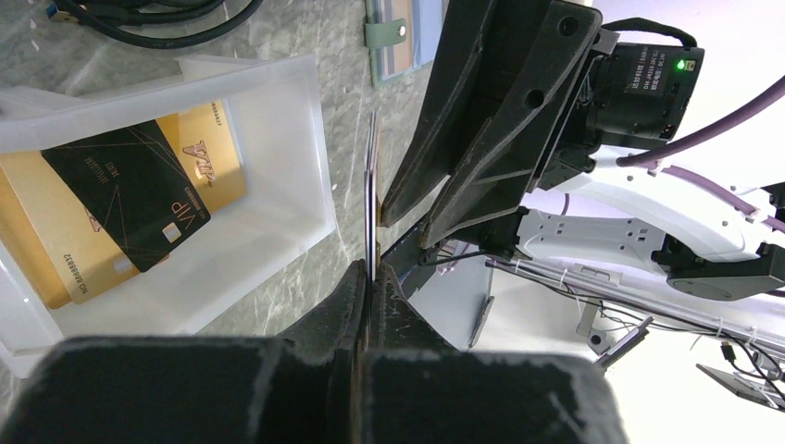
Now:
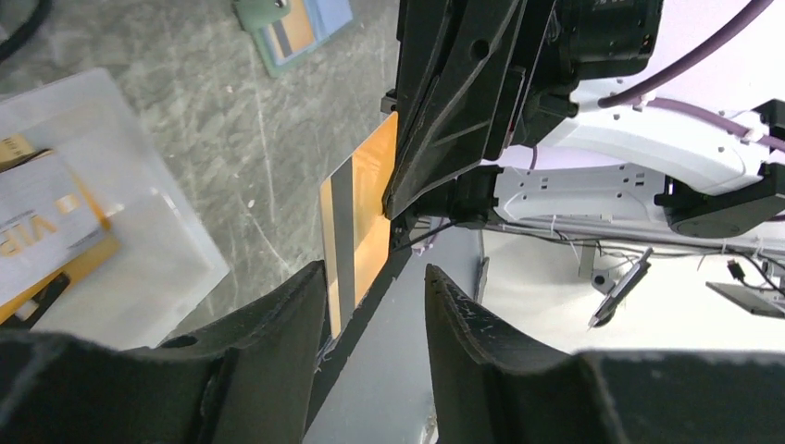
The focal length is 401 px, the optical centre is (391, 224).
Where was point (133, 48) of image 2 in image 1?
[295, 43]
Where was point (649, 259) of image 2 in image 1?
[648, 327]
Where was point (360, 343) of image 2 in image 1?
hidden
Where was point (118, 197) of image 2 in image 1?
[271, 151]
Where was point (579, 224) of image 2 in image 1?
[588, 281]
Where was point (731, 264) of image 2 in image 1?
[725, 345]
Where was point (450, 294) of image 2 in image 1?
on the gripper
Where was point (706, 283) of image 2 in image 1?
[697, 365]
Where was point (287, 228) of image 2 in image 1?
[353, 215]
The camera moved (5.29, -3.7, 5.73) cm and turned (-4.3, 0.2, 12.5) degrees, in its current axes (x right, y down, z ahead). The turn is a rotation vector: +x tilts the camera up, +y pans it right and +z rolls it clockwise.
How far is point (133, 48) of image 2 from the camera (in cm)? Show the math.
In image 1: (295, 43)
Lens distortion: small
With the camera's turn undone = (295, 43) rotated by (4.3, -0.2, -12.5) degrees = (248, 32)
Shift in x = 248 − 133 = 115 px
Pixels from centre = 248 − 391 = -143 px
Depth = (focal length × move right − pixels from centre × move ahead) ÷ shift = (401 × 5.29 − (-143) × 5.73) ÷ 115 = (2121.29 − (-819.39)) ÷ 115 = 2940.68 ÷ 115 = 25.6 cm
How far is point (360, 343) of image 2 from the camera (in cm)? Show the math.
In image 1: hidden, so can't triangulate
Depth ≈ 54.2 cm
